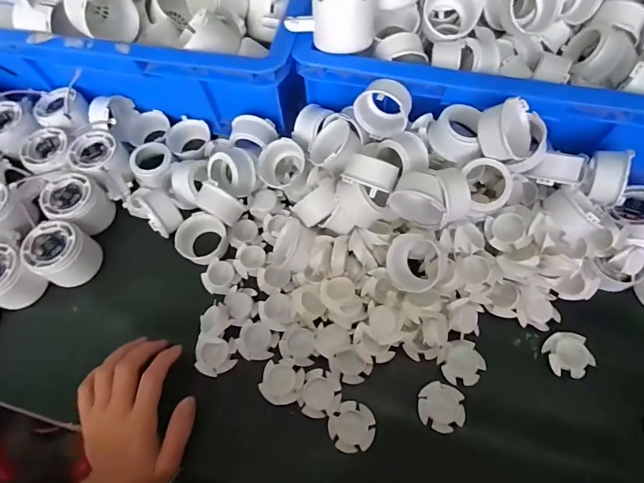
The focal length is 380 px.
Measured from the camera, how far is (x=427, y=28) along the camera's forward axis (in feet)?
1.266

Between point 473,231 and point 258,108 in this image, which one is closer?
point 473,231

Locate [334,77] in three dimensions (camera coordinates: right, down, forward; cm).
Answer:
(1.3, -16.7, 39.1)

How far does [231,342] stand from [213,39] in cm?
30.8

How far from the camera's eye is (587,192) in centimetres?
37.3

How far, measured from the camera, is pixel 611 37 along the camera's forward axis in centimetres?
36.4

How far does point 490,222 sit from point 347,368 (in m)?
0.192

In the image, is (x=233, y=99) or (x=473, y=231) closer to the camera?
(x=473, y=231)

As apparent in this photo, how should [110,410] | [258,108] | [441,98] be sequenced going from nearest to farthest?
[110,410] < [441,98] < [258,108]

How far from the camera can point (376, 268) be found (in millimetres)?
374

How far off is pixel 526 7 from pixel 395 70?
0.550 feet

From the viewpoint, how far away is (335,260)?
0.371 metres

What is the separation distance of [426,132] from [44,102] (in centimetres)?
45.6

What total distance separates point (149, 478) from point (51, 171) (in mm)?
340

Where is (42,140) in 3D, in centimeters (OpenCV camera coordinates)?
(-32.2, -11.7, 44.3)

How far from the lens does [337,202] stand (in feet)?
1.178

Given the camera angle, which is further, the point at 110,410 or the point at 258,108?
the point at 258,108

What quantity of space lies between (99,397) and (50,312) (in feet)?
0.865

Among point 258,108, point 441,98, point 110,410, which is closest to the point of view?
point 110,410

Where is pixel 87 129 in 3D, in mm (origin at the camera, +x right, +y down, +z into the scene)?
(-274, -131, 449)

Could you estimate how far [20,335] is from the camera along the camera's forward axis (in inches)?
19.70

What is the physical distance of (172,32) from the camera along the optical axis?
42.5cm

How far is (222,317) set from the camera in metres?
0.370
